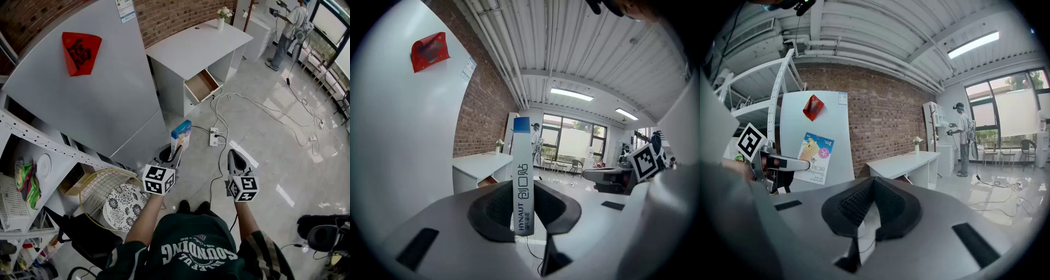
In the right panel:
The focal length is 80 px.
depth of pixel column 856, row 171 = 47.4 inches
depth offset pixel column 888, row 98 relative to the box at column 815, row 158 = 52.7 inches
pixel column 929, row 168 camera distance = 55.6 inches
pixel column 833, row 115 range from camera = 21.8 inches
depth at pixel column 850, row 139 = 46.9 inches
